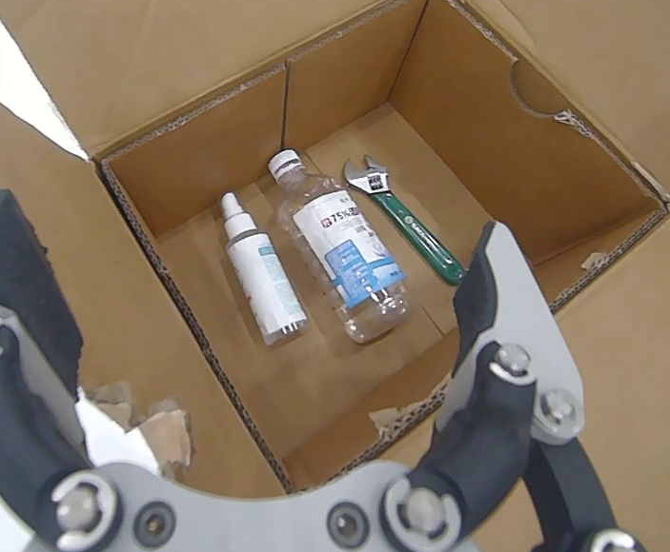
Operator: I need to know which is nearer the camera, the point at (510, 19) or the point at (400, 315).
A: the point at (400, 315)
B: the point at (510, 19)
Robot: B
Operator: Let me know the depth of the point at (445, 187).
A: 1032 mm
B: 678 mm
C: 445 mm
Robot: C
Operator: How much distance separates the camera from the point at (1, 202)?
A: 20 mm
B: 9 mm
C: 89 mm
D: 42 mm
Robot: C
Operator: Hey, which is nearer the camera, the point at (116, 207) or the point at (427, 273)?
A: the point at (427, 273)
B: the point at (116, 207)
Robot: B
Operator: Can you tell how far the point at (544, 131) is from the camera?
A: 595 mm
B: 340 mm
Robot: B
